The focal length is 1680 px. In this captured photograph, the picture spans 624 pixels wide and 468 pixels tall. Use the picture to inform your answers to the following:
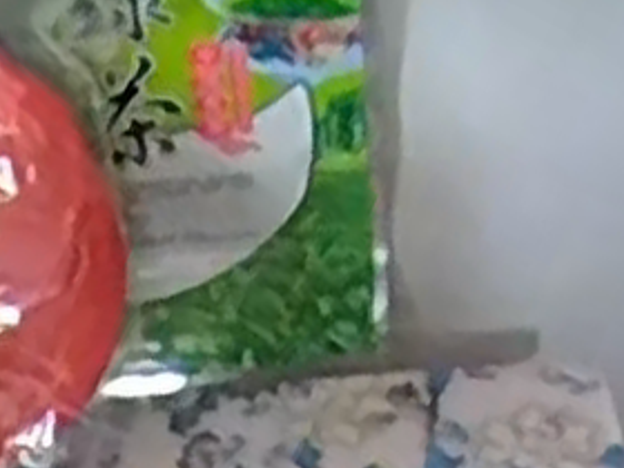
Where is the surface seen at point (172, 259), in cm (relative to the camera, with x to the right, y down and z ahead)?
(-5.5, 1.0, 66.7)

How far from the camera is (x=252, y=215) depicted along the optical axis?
0.658m

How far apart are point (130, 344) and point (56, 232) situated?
0.069m

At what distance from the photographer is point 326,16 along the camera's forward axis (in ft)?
1.974

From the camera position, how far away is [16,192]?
597 mm

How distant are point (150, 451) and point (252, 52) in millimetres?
161

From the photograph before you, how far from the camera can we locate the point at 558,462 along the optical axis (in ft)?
2.075

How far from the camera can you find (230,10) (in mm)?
603

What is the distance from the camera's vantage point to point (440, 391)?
2.196 ft

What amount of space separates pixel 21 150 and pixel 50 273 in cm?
4.7

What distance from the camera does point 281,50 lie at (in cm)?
61.5

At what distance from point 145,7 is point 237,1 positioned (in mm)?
33

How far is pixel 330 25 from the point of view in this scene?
605 mm

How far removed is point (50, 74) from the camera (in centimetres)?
59.3

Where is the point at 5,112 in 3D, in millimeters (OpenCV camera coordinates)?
(-108, -43, 591)

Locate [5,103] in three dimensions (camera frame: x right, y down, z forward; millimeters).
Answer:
(-108, -46, 590)

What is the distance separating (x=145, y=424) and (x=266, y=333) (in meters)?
0.062

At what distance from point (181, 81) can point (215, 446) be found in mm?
143
